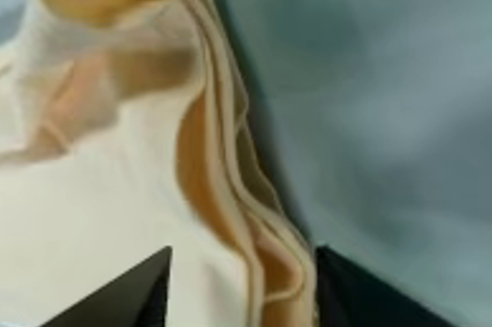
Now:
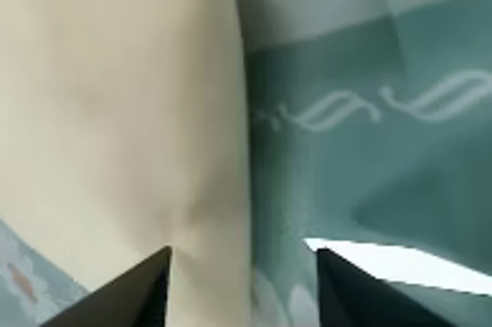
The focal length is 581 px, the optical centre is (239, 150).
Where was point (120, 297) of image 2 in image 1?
on the gripper
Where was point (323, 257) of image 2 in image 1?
on the gripper
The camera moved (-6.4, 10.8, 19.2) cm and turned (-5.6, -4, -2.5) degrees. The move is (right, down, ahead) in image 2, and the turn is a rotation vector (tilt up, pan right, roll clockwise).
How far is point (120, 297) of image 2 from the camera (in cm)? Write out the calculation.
Match in image 1: it moves with the camera, so can't triangulate
Depth ≈ 14.8 cm
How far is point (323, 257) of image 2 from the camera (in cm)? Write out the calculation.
Match in image 1: it moves with the camera, so can't triangulate
Depth ≈ 18.7 cm
